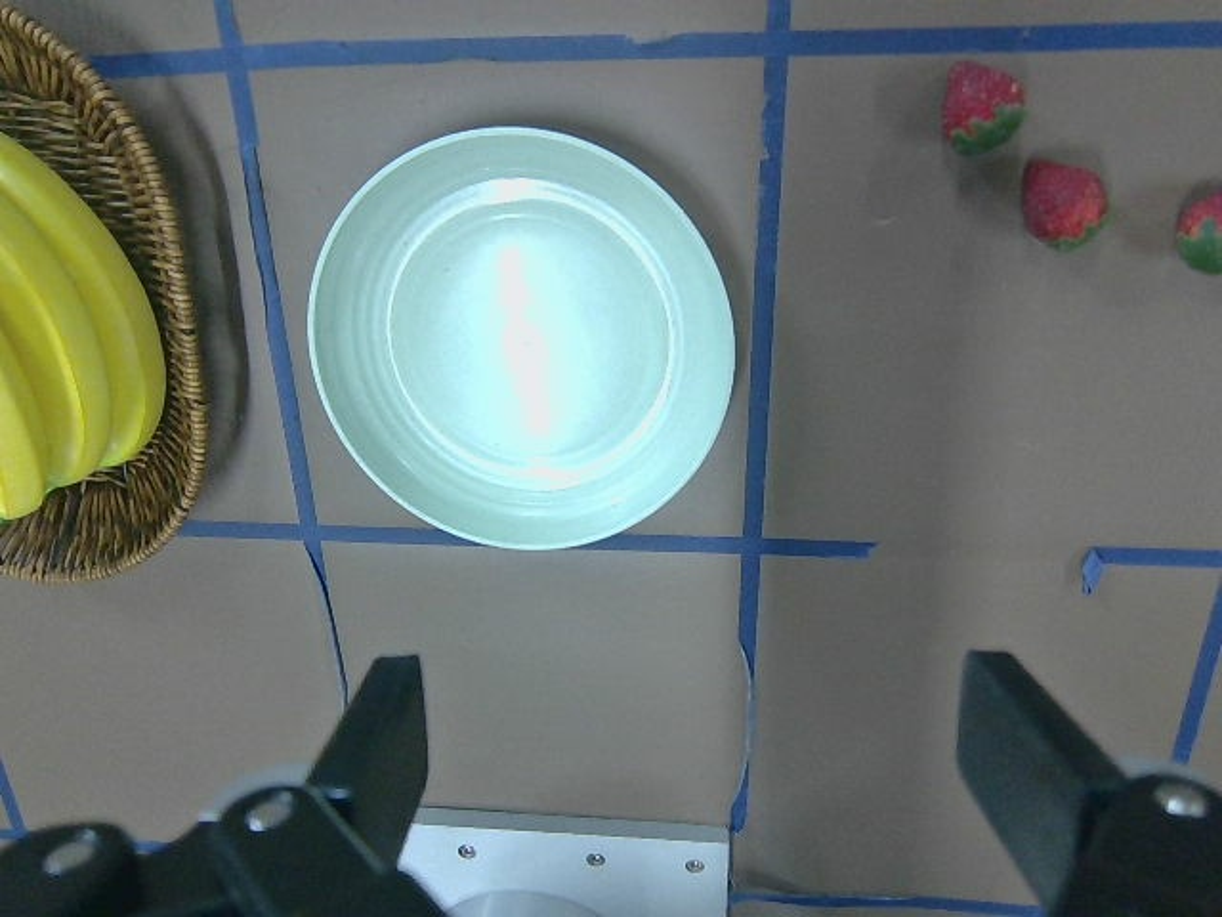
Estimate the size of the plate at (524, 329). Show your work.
Real span: about 19.4 cm
Opposite edges: (310, 339), (732, 339)
Span in pixels = 732 - 310 = 422 px
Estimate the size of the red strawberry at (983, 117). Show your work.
Real span: about 3.3 cm
Opposite edges: (983, 65), (983, 151)
Span in pixels = 151 - 65 = 86 px
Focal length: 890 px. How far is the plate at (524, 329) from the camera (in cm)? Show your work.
Depth = focal length * real span / span in pixels = 890 * 19.4 / 422 = 40.9 cm
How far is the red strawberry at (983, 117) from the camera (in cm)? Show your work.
Depth = focal length * real span / span in pixels = 890 * 3.3 / 86 = 34.2 cm
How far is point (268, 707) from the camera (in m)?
0.533
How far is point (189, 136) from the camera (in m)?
0.408
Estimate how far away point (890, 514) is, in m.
0.448
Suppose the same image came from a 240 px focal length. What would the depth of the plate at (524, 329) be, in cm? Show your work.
Depth = focal length * real span / span in pixels = 240 * 19.4 / 422 = 11.0 cm
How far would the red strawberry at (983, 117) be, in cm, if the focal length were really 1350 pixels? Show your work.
Depth = focal length * real span / span in pixels = 1350 * 3.3 / 86 = 51.8 cm
